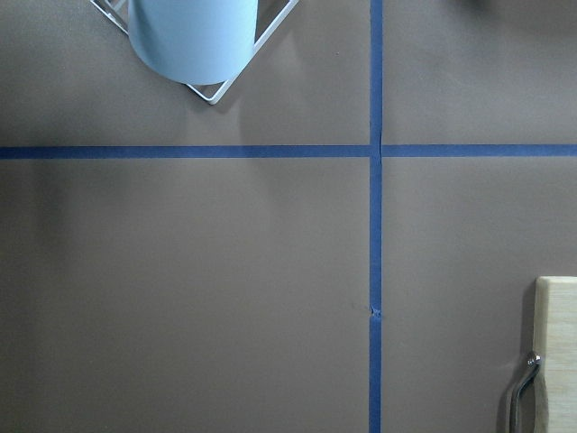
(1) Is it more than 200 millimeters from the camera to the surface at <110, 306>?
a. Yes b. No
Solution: a
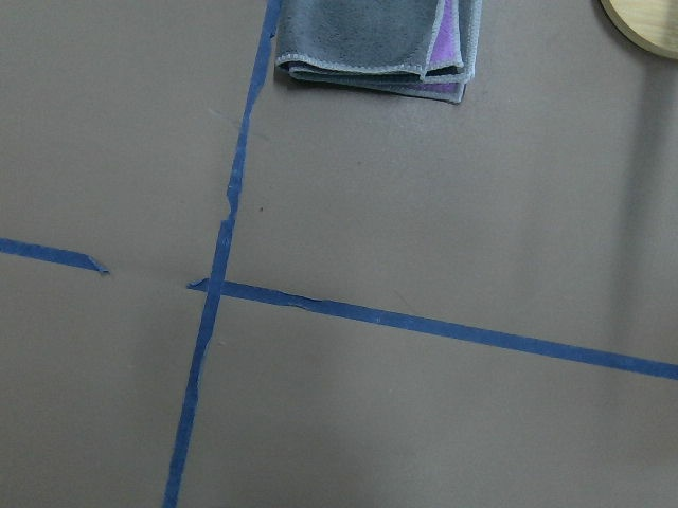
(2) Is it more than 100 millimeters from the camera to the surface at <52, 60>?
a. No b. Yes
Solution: b
